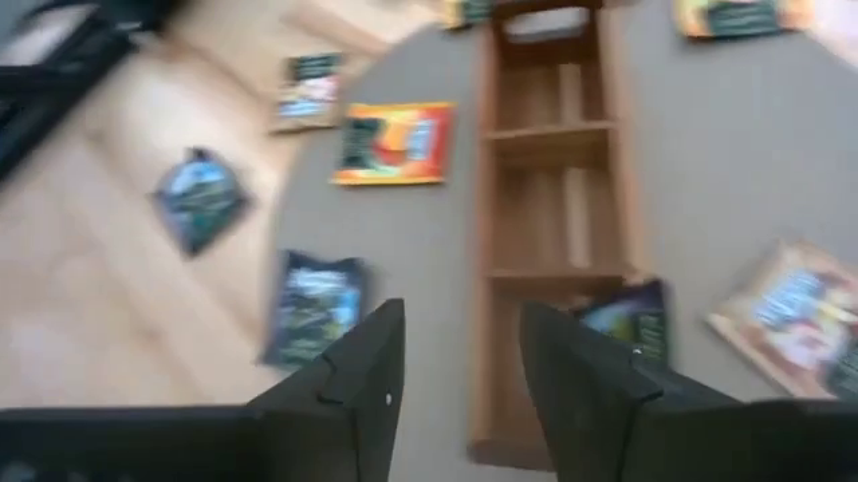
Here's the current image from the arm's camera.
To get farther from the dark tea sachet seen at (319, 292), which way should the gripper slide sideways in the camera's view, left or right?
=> right
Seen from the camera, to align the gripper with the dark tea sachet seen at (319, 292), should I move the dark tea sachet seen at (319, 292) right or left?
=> right
